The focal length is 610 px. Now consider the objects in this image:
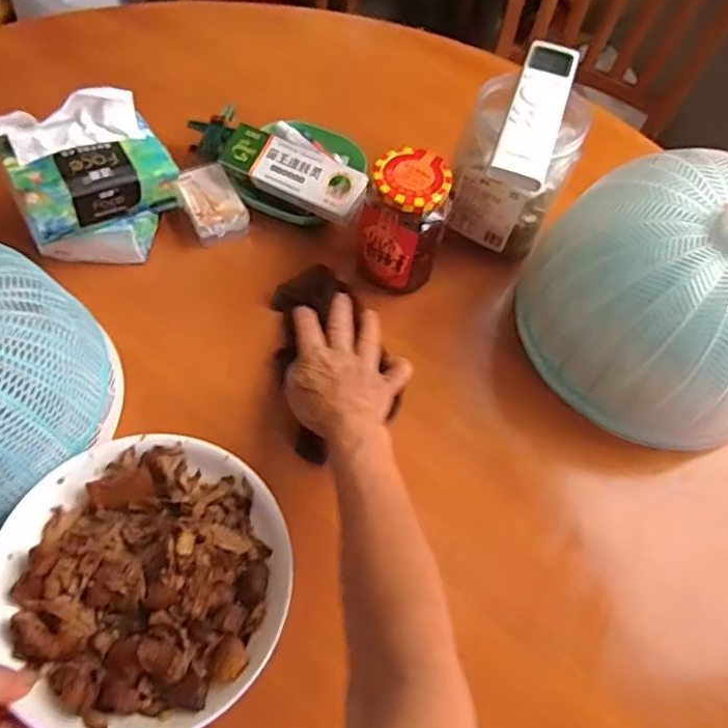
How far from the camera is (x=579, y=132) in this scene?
53.3cm

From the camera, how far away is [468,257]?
1.995ft

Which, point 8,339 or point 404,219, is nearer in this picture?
point 8,339

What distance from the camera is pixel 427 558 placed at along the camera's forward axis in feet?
1.108

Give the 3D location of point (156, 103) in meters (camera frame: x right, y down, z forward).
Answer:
(-0.254, -0.315, 0.737)

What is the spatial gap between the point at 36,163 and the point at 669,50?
3.594 feet

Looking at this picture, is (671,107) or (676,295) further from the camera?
(671,107)

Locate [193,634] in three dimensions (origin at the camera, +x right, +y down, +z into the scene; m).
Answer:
(-0.114, 0.180, 0.396)

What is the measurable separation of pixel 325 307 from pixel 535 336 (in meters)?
0.188

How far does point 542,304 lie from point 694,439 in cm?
16.8

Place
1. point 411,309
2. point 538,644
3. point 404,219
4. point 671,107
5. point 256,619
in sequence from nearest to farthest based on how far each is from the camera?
point 256,619, point 538,644, point 404,219, point 411,309, point 671,107

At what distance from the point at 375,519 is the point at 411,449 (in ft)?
0.654

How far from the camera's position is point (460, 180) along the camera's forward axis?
571 millimetres

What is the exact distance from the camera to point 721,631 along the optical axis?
0.462 m

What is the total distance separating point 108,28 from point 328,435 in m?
0.626

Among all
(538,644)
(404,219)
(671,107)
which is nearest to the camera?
(538,644)

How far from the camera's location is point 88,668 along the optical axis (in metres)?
0.387

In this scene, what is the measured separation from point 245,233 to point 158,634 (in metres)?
0.380

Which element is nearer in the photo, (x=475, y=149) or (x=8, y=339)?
(x=8, y=339)

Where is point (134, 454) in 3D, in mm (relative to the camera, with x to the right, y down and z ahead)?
(-176, 70, 456)

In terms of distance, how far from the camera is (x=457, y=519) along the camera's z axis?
20.60 inches

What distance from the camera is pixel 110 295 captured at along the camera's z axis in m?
0.557

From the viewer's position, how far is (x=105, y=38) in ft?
2.410
